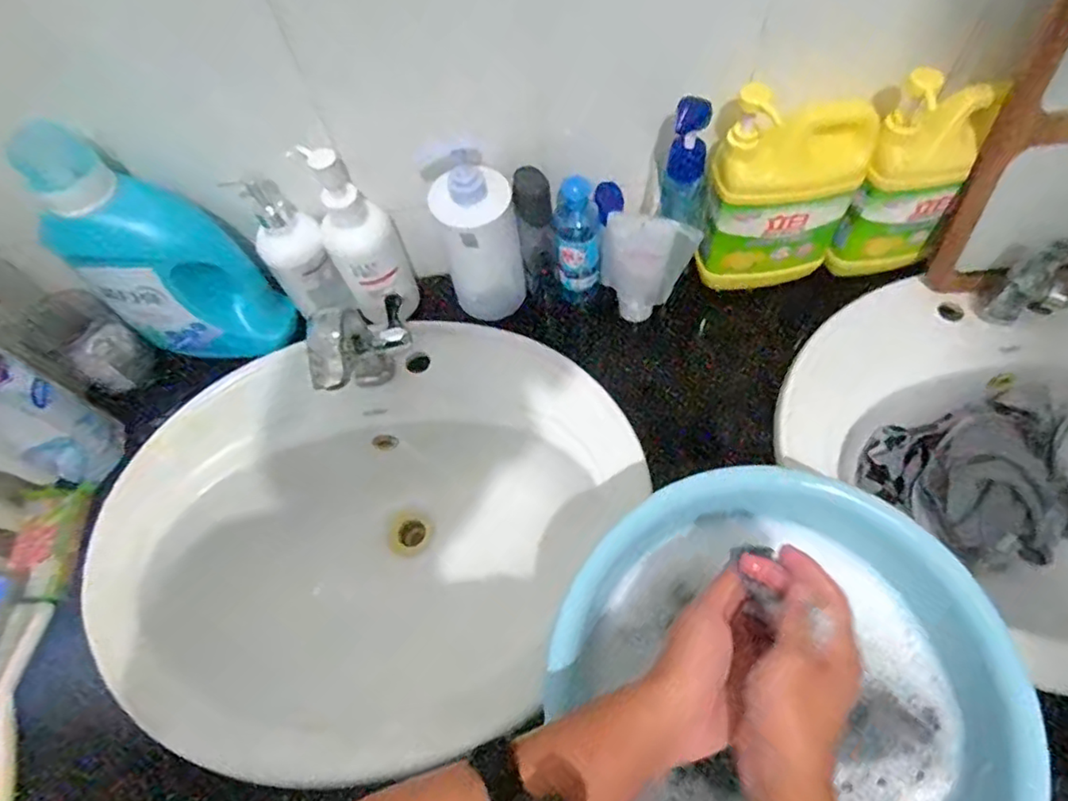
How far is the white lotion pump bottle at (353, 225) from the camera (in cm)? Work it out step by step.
Endpoints: (318, 147), (404, 319)
True size ~ 19.9 cm
Size in the image = sqrt((404 - 318)**2 + (319 - 147)**2) = 192 px
Focal length ~ 620 px
Depth = focal length * true size / size in the image = 620 * 19.9 / 192 = 64.3 cm
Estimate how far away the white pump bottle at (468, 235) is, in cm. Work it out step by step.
Endpoints: (455, 150), (507, 318)
True size ~ 18.9 cm
Size in the image = sqrt((507 - 455)**2 + (318 - 150)**2) = 176 px
Depth = focal length * true size / size in the image = 620 * 18.9 / 176 = 66.6 cm
